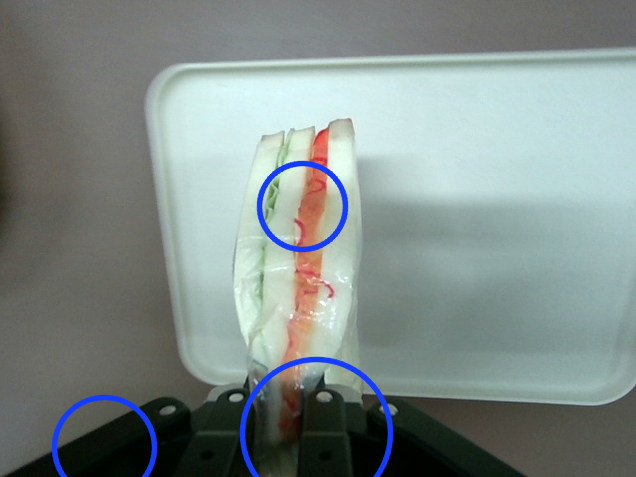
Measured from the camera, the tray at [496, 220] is 287 millimetres away.
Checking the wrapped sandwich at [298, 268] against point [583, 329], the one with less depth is the wrapped sandwich at [298, 268].
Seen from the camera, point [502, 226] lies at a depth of 288 millimetres.
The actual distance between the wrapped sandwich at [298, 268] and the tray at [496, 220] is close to 207 millimetres.
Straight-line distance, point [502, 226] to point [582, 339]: 118 millimetres.
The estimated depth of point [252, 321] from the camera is 131 millimetres.
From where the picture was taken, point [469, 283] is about 304 millimetres away.
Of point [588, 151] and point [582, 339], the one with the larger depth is point [582, 339].
